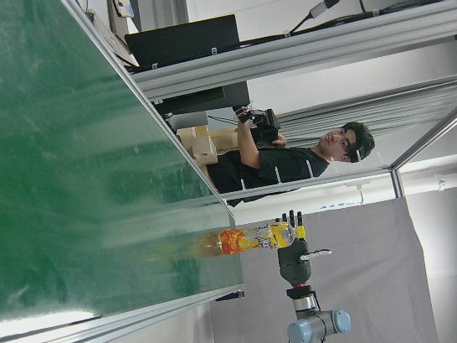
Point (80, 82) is zero centimetres above the tabletop.
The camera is thirteen centimetres above the tabletop.
